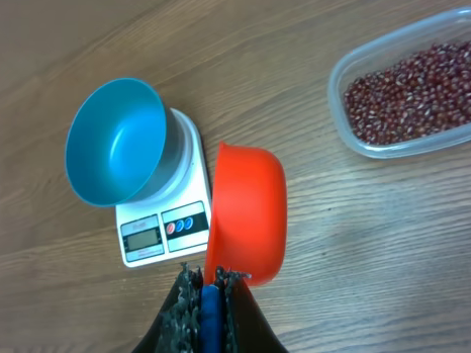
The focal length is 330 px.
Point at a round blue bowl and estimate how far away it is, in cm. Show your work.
Pixel: (123, 147)
Edges: (122, 79), (122, 201)
Apparent size = 201 − 79 = 122 px
Real size ≈ 16.2 cm
Distance from the camera = focal length × real size / apparent size = 330 × 16.2 / 122 = 43.8 cm
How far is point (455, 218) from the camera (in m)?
0.324
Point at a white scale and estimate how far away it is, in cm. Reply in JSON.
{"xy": [161, 222], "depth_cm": 45.3}
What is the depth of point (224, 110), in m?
0.471
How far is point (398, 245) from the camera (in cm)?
34.0
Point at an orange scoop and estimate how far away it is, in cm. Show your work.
Pixel: (247, 245)
Edges: (212, 213), (286, 221)
Apparent size = √((286 − 212)² + (221 − 213)²) = 74 px
Real size ≈ 2.8 cm
Distance from the camera = focal length × real size / apparent size = 330 × 2.8 / 74 = 12.5 cm
